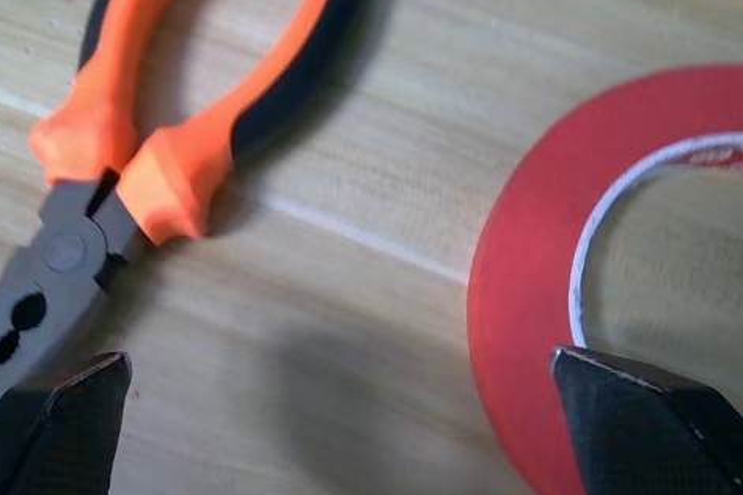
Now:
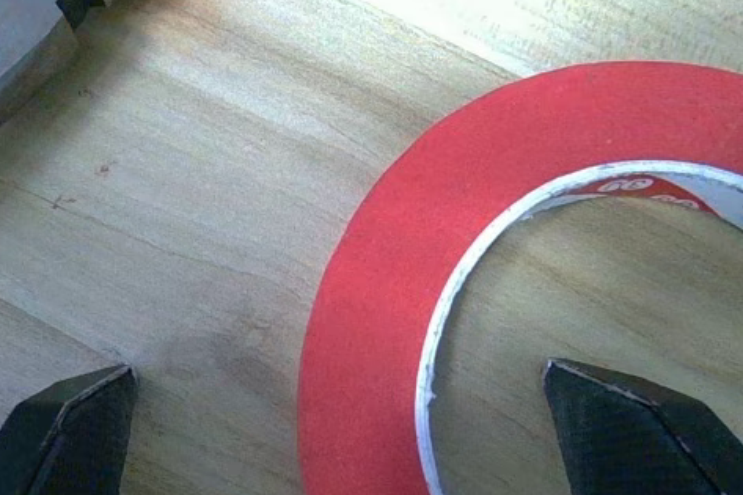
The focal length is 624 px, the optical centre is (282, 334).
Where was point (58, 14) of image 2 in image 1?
[96, 287]
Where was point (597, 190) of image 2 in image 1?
moved
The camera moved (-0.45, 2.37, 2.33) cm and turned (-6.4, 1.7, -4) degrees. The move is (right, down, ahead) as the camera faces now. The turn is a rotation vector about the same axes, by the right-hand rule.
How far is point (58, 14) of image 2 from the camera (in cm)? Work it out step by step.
Match in image 1: (96, 287)
Lens distortion: small
Corrected for the turn = (96, 287) rotated by (6.4, -1.7, 4) degrees = (79, 201)
Parallax in y = 201 - 14 = 187 px
Pixels from centre = 201 - 334 = -133 px
Depth = (focal length * move down - pixels from centre * move ahead) / parallax = (624 * 2.37 - (-133) * 2.33) / 187 = (1478.88 - (-309.89)) / 187 = 1788.77 / 187 = 9.6 cm
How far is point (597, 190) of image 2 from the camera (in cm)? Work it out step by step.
Match in image 1: it moved, so can't triangulate
Depth by eye ≈ 10.2 cm
